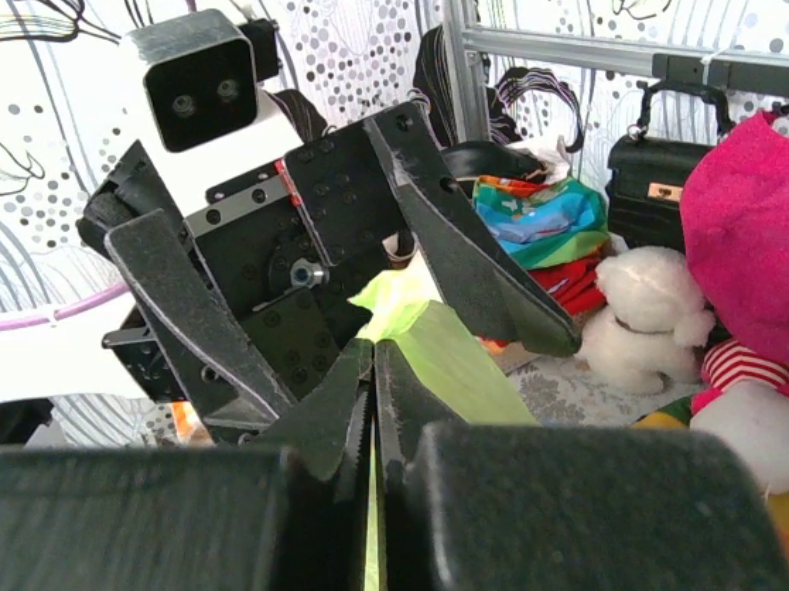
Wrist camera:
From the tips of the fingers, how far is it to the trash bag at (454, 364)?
34 millimeters.
